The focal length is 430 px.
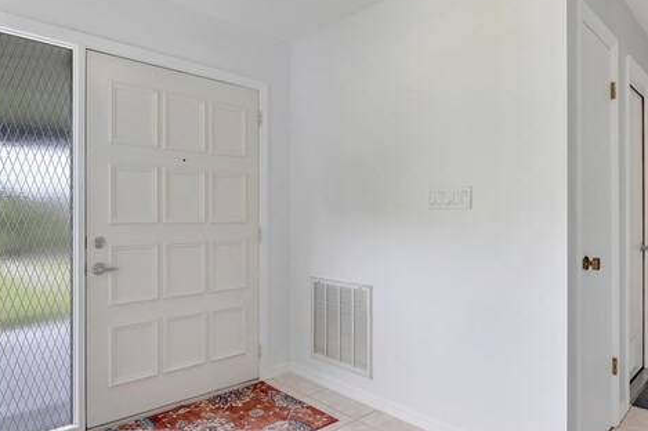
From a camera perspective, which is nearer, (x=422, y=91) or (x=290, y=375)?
(x=422, y=91)

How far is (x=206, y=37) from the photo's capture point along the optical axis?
116 inches

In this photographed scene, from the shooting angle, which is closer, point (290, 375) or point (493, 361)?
point (493, 361)

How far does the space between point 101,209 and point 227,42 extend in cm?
141

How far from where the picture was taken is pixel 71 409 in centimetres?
238

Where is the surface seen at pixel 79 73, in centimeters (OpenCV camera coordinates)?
(-133, -77, 245)

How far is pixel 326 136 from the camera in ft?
10.2

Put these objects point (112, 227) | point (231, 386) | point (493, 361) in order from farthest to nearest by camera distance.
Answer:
point (231, 386), point (112, 227), point (493, 361)

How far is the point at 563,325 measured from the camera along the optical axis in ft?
6.18

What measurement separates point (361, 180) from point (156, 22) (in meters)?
1.58

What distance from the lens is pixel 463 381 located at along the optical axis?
2.26 metres

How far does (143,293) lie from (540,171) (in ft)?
7.56

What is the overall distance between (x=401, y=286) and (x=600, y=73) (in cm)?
157

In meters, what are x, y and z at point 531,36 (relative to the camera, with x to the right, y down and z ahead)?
(0.97, -0.84, 2.02)

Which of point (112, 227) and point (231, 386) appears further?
point (231, 386)

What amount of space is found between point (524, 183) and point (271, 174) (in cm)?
183

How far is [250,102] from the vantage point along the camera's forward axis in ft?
10.4

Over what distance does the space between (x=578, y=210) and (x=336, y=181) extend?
5.03 feet

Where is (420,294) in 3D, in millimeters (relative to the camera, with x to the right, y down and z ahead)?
(564, 463, 2482)

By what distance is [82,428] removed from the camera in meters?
2.38

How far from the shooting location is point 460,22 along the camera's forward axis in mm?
2319

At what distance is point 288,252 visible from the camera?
3.37m

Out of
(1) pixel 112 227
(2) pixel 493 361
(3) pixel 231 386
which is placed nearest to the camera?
(2) pixel 493 361
